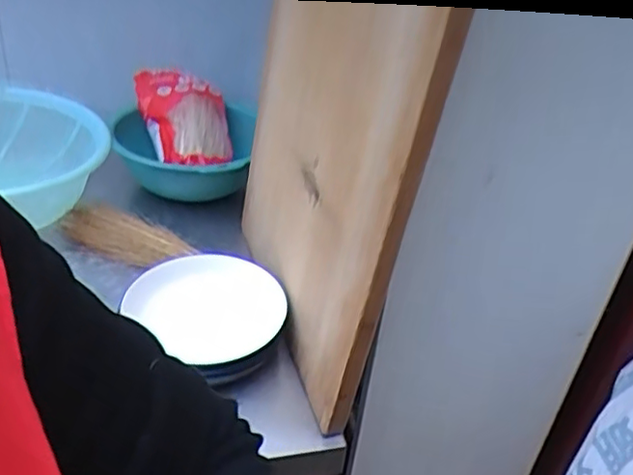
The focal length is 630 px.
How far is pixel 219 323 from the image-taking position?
89.7 cm

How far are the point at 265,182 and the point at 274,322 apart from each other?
22.9cm

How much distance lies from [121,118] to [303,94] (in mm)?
547

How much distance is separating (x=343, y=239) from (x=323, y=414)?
19.9cm

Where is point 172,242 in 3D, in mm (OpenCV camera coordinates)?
(-216, 8, 949)

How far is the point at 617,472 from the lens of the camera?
702 mm

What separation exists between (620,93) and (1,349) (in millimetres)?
413

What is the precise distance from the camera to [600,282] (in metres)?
0.79

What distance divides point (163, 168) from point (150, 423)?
0.80 m

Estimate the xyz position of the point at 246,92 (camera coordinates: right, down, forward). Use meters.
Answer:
(-0.124, -0.258, 1.124)

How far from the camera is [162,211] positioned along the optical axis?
1.06 metres

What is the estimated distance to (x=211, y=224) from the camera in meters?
1.01

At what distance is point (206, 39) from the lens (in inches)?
45.71

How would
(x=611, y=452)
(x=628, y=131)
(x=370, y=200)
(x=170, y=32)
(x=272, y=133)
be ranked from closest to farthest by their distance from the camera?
1. (x=628, y=131)
2. (x=370, y=200)
3. (x=611, y=452)
4. (x=272, y=133)
5. (x=170, y=32)

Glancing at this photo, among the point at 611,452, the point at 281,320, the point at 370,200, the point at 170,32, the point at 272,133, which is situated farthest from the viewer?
the point at 170,32

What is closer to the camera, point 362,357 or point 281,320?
point 362,357

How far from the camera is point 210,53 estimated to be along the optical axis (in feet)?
3.87

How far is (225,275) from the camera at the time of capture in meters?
0.88

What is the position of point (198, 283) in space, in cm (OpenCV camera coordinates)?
(-17.0, 6.6, 90.9)

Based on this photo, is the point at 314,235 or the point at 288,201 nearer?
the point at 314,235

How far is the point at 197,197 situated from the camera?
3.366 feet

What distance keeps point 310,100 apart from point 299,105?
4.5 centimetres

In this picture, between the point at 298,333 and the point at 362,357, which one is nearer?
the point at 362,357
